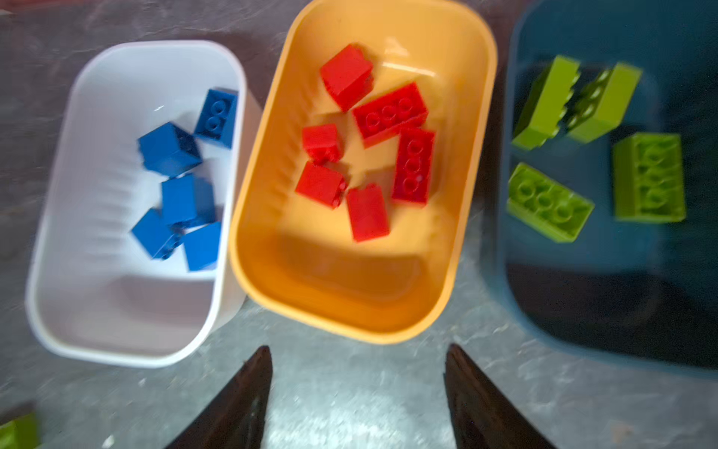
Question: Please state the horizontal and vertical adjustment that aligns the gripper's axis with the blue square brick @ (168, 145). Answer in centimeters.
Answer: 17.5 cm left / 3.7 cm up

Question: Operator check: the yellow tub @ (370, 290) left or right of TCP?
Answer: right

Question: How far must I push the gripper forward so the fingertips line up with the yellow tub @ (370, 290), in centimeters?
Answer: 11.6 cm

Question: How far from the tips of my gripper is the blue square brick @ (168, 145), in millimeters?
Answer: 257 mm

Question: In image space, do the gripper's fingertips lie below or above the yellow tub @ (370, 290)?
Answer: below

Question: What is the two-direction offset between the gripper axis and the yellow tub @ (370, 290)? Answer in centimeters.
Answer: 1.7 cm right / 7.2 cm down

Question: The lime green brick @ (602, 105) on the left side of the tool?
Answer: no

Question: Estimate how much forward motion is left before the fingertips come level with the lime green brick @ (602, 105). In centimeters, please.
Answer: 15.4 cm

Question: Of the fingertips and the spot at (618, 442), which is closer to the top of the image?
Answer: the fingertips

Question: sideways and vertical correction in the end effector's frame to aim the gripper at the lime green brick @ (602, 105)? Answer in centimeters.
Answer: 20.1 cm right / 7.2 cm up

